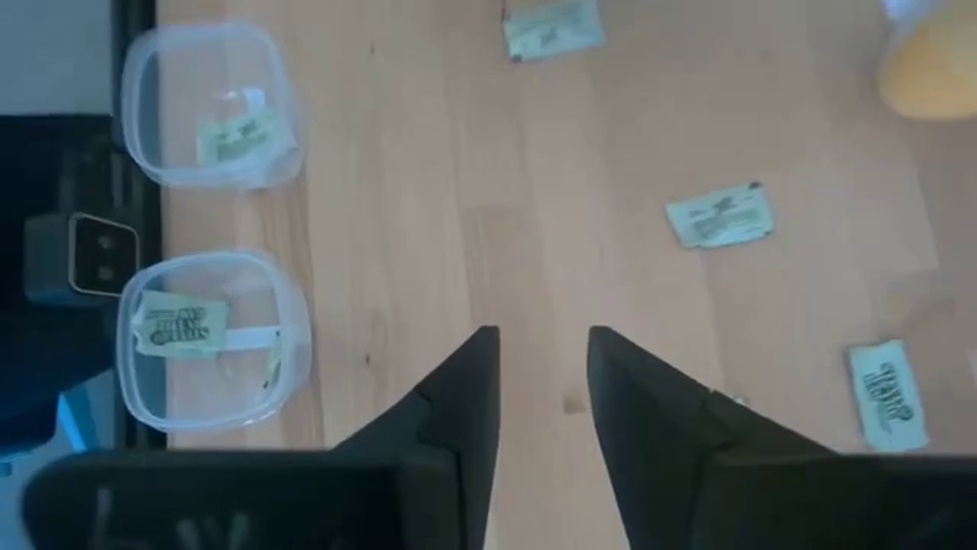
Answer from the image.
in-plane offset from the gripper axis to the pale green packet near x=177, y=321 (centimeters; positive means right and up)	-17.4, -5.7
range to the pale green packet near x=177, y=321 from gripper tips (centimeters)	22.7
